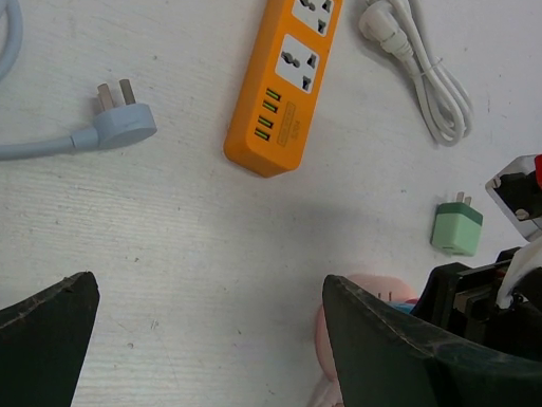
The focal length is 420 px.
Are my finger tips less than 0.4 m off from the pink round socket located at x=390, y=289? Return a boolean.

True

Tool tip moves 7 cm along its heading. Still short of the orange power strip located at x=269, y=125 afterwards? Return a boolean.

True

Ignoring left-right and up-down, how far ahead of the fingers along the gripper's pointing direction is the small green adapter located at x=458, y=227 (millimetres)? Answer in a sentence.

Depth-wise, along the approach, the small green adapter located at x=458, y=227 lies in front of the fingers by 178 mm.

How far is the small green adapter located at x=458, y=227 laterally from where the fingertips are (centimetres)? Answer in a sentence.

The off-center distance of the small green adapter located at x=458, y=227 from the gripper centerline is 23.0 cm right.

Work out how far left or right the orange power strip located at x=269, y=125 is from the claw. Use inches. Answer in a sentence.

The lateral shift required before the jaws line up with the orange power strip located at x=269, y=125 is 1.4 in right.

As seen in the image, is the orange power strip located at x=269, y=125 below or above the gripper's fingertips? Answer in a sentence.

The orange power strip located at x=269, y=125 appears above the gripper's fingertips in the image.

